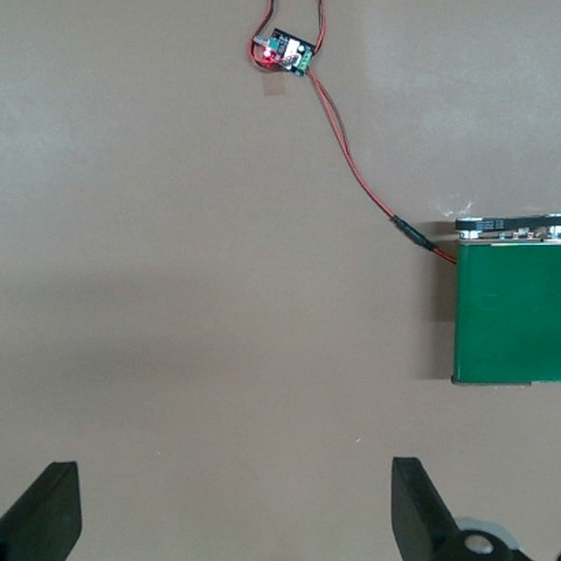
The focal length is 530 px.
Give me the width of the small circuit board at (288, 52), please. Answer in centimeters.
3.4cm
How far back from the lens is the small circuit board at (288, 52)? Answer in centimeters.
56.9cm
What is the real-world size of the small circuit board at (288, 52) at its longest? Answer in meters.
0.062m
